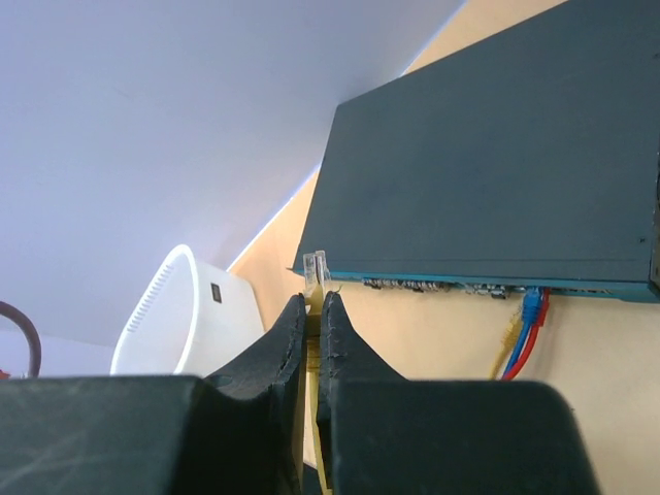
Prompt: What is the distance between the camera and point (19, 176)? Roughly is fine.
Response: Roughly 0.65m from the viewpoint.

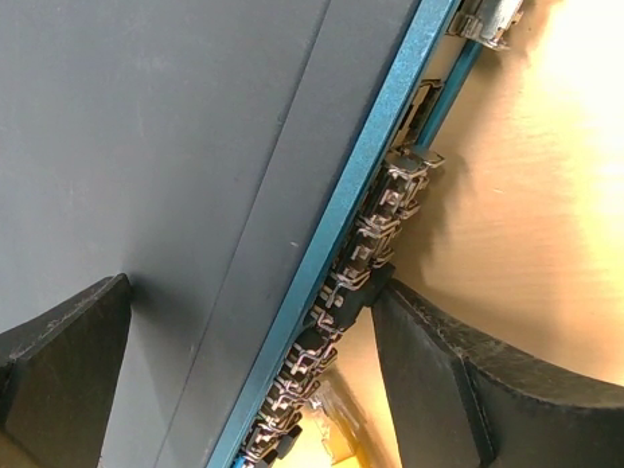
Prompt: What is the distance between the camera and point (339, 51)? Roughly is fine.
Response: Roughly 0.10m from the viewpoint.

